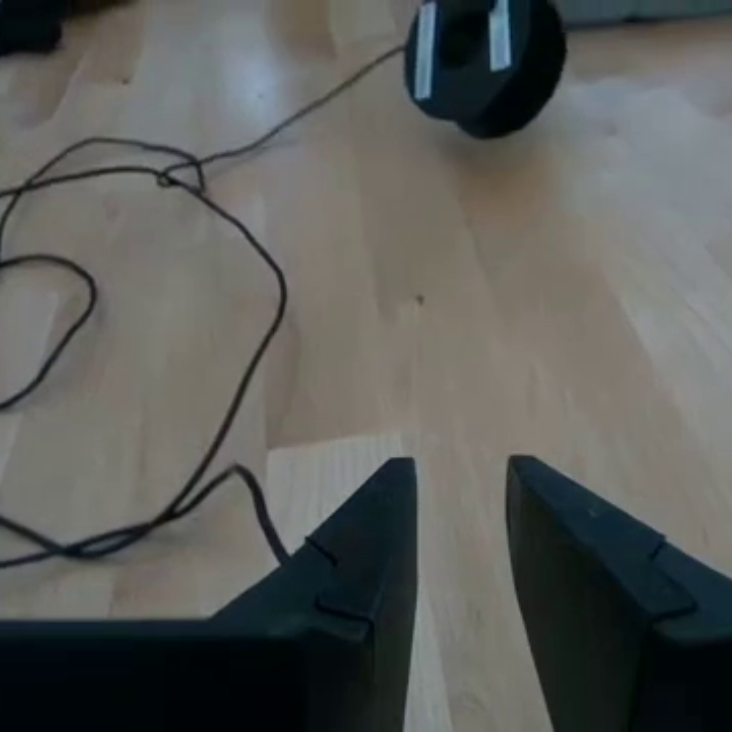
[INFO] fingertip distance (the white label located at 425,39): 27.3 centimetres.
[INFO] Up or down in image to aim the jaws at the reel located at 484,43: Up.
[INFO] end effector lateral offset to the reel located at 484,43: Right 2.9 centimetres.
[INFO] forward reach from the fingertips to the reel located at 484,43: 24.3 centimetres.
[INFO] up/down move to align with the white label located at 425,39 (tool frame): Up 9.2 centimetres.
